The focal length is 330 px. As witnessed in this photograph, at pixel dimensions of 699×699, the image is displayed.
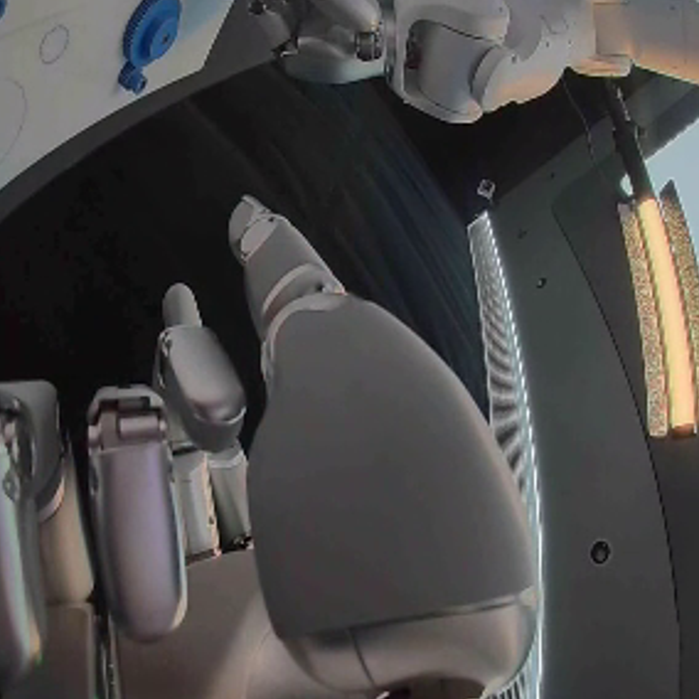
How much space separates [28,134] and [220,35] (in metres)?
0.283

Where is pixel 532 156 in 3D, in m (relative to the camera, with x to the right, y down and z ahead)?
(1.725, -1.374, 2.670)

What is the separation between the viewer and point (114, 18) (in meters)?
0.152

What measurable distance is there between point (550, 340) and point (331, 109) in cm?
149.0

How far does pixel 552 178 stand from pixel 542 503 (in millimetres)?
2186

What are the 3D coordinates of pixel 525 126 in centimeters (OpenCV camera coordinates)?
(165.4, -157.0, 260.1)

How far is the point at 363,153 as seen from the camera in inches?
64.19

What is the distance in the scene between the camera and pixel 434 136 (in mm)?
2574

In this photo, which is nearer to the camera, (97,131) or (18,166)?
(18,166)

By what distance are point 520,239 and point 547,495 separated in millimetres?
1626

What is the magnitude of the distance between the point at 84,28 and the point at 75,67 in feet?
0.091

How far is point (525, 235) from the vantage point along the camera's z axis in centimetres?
231.3

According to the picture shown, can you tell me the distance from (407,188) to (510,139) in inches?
58.97

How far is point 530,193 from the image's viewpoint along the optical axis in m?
2.561

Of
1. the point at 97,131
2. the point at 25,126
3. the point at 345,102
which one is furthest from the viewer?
the point at 345,102

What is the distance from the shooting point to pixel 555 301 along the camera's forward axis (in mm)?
1785

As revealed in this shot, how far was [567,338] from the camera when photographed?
62.69 inches

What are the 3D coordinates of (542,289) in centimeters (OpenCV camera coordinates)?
(120.8, -29.3, 190.9)

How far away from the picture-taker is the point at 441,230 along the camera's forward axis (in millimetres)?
2221

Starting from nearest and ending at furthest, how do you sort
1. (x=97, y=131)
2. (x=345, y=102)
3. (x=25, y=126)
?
(x=25, y=126) < (x=97, y=131) < (x=345, y=102)

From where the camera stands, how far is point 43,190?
20.0 cm

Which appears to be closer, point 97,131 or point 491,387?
point 97,131
